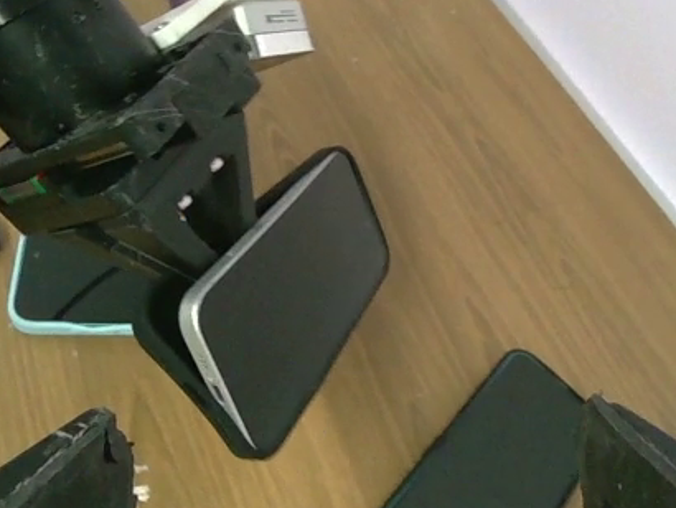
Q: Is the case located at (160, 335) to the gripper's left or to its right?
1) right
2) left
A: 2)
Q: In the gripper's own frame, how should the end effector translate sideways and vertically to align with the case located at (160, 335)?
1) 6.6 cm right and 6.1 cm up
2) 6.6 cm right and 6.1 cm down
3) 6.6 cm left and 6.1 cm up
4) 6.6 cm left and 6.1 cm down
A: 4)
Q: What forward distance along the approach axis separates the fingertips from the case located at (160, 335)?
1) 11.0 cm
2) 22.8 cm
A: 1)
